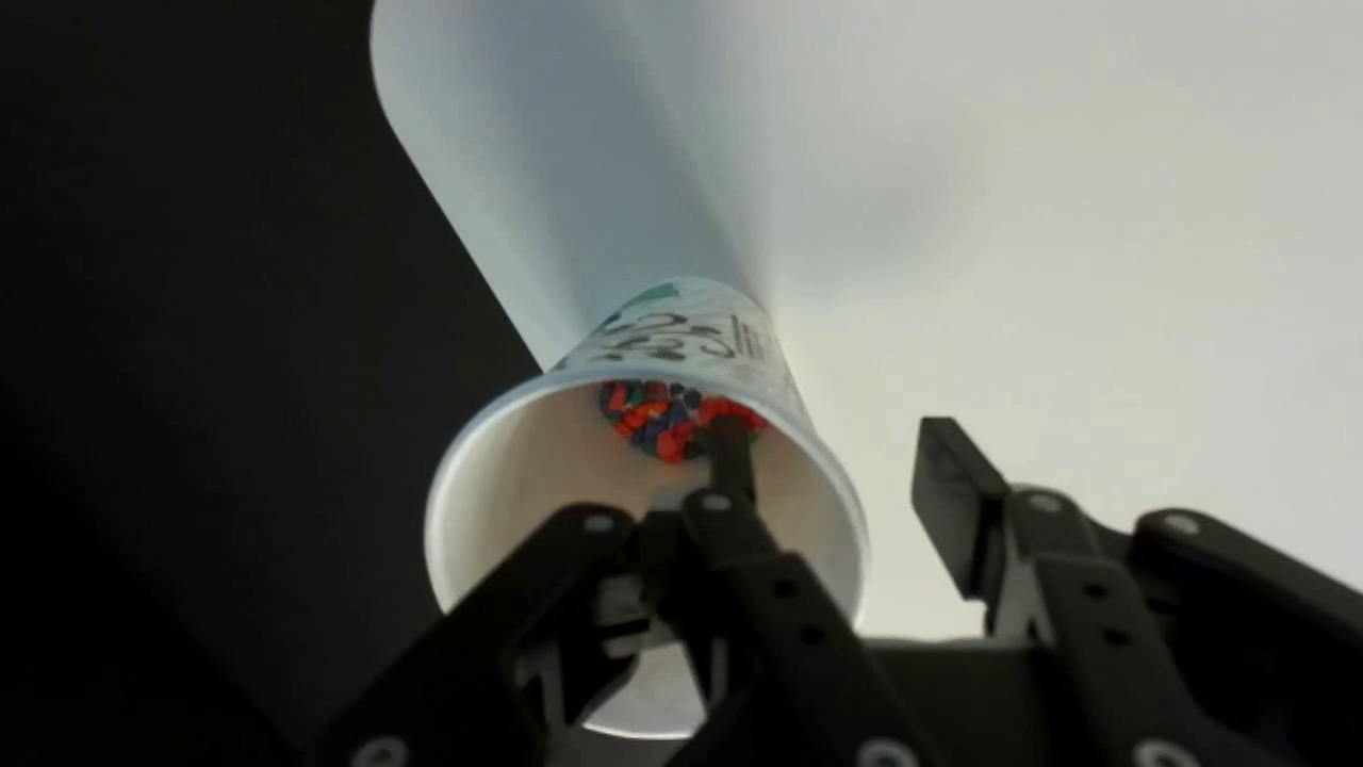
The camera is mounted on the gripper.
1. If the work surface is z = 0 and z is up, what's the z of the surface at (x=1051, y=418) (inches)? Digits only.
0.0
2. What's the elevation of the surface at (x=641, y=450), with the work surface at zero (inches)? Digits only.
0.6
